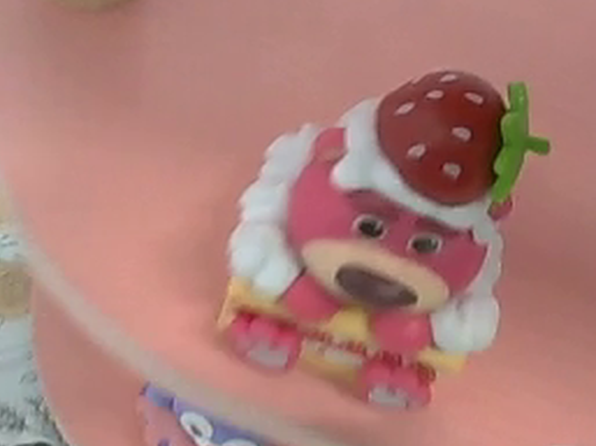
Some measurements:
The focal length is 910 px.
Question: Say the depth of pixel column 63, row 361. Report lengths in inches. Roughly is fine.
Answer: Somewhere near 14 in.

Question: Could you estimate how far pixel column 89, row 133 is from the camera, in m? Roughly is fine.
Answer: It's about 0.21 m away.

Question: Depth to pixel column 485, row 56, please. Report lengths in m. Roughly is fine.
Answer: The camera is 0.24 m from pixel column 485, row 56.

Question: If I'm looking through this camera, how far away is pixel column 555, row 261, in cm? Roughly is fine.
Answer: Somewhere near 21 cm.

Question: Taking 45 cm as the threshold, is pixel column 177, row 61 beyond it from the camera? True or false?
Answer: False.

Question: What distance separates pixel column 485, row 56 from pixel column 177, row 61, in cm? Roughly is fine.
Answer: Looks like 8 cm.

